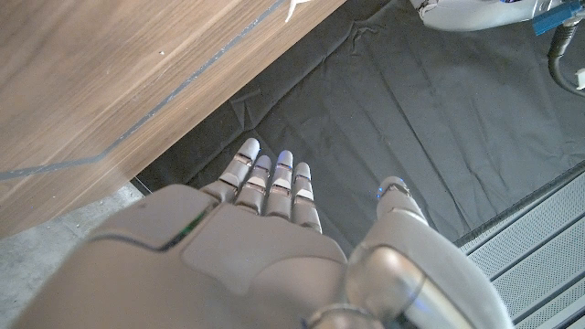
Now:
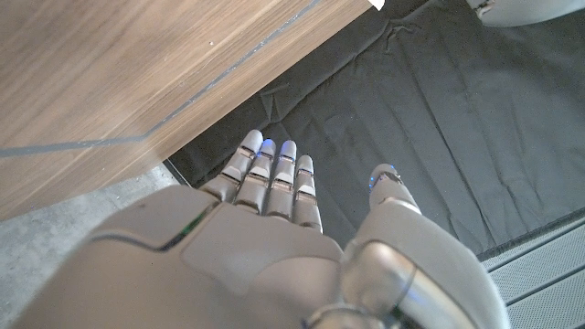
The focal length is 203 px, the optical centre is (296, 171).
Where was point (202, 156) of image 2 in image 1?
[173, 172]
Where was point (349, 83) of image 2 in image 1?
[320, 85]
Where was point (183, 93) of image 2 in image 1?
[139, 107]
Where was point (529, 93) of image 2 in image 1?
[486, 85]
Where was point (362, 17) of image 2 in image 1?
[328, 20]
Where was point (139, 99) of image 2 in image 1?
[83, 117]
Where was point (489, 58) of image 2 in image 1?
[448, 54]
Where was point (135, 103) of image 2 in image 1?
[80, 122]
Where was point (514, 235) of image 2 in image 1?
[485, 219]
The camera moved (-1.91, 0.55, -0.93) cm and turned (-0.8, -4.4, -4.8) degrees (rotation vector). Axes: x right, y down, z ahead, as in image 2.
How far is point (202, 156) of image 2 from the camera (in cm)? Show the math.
In image 1: (173, 172)
Lens distortion: small
Corrected for the turn = (173, 172) rotated by (0.8, 4.4, 4.8) degrees = (194, 160)
Parallax in x = 194 - 202 = -8 px, too small to triangulate
Depth by eye ~ 67.0 cm
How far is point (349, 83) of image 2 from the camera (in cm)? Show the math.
In image 1: (320, 85)
Lens distortion: small, but non-square pixels can throw off triangulation
Depth by eye ~ 59.5 cm
